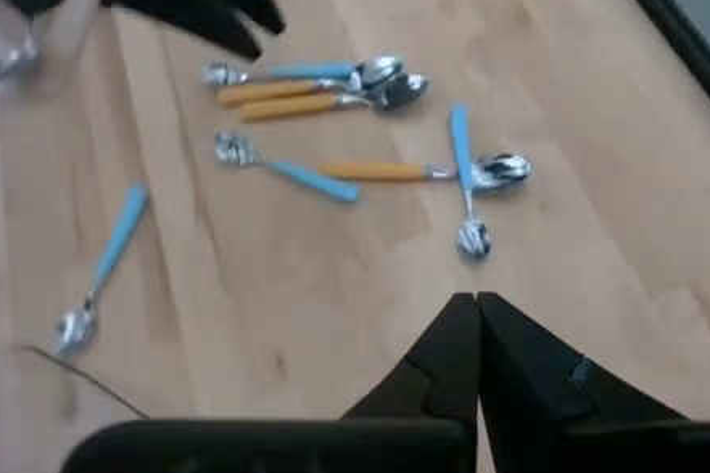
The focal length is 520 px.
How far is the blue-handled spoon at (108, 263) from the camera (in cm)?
44.5
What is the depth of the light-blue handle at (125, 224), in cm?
46.9
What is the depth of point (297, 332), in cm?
43.5
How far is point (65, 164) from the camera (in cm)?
51.0
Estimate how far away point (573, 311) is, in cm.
43.1
